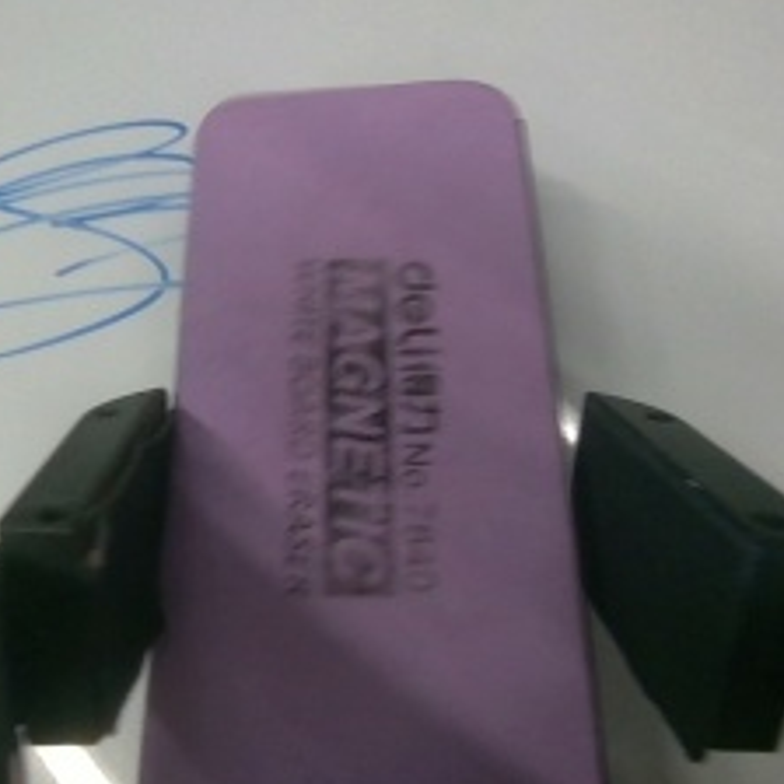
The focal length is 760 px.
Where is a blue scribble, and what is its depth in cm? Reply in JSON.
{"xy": [89, 190], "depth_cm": 16.2}
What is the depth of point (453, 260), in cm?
9.6
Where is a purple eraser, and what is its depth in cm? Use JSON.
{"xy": [372, 684], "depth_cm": 8.0}
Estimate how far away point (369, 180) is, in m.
0.103
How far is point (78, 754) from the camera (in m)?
0.099
